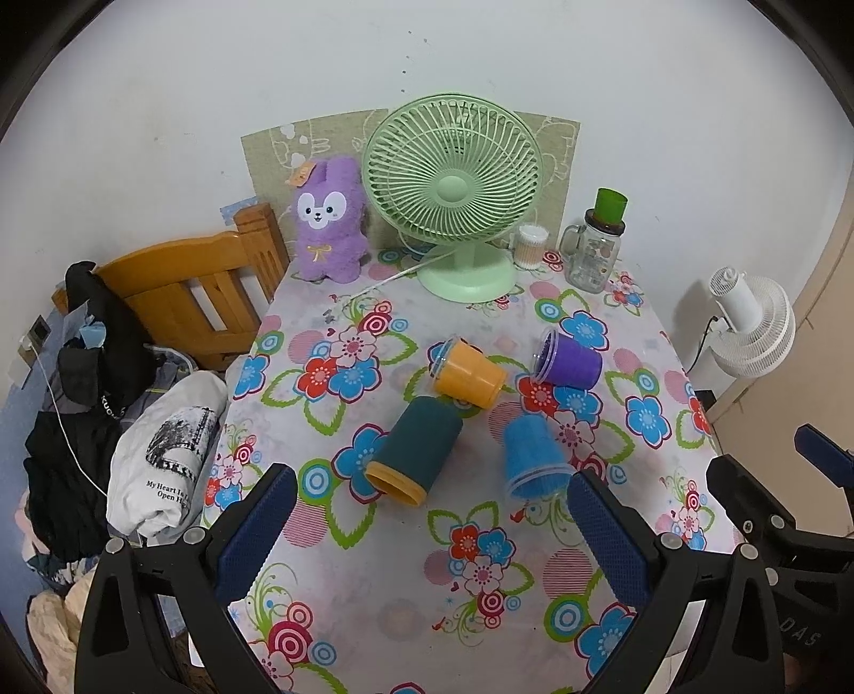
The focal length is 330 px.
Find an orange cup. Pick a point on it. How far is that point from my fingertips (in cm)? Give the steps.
Where the fingertips would meet: at (429, 457), depth: about 13.1 cm
Orange cup: at (467, 374), depth: about 36.3 cm
Ahead = object depth - fingertip depth = 36.3 - 13.1 = 23.2 cm
Right of the fingertips: about 4.2 cm
Down from the fingertips: about -3.2 cm
Total distance = sqrt(ahead^2 + right^2 + down^2) = sqrt(23.2^2 + 4.2^2 + (-3.2)^2) = 23.8 cm
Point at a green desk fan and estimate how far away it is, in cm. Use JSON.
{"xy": [454, 192], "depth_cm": 33.0}
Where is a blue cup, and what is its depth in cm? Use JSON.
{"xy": [534, 457], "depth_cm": 29.3}
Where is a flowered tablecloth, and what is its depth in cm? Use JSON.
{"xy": [385, 561], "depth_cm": 29.4}
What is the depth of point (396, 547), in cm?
30.3
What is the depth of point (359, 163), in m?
0.473
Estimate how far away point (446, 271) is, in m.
0.534
